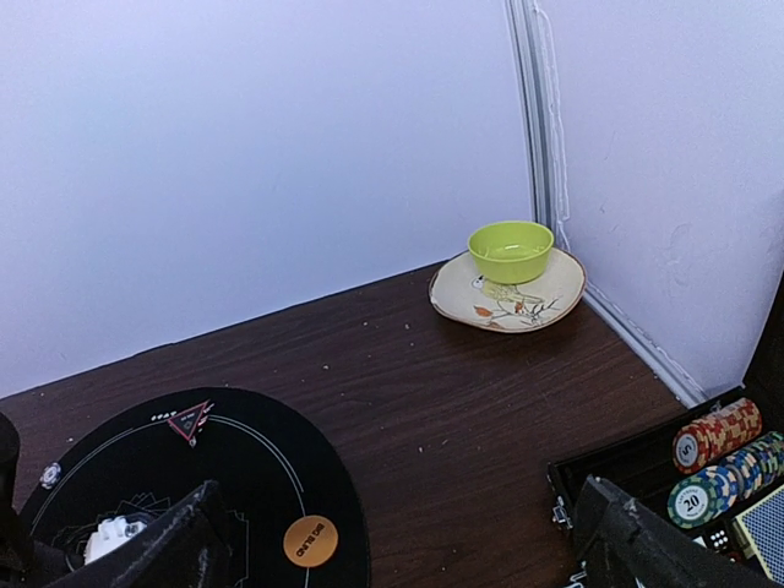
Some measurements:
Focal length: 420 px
the plate at pixel [463, 297] along-axis offset from fingertips	418 mm
the orange disc at pixel [311, 538] axial distance ahead of gripper	128 mm
offset from gripper axis to the orange disc at pixel [311, 538]	74 mm left, then 221 mm down
the plate at pixel [463, 297] left/right of gripper	right
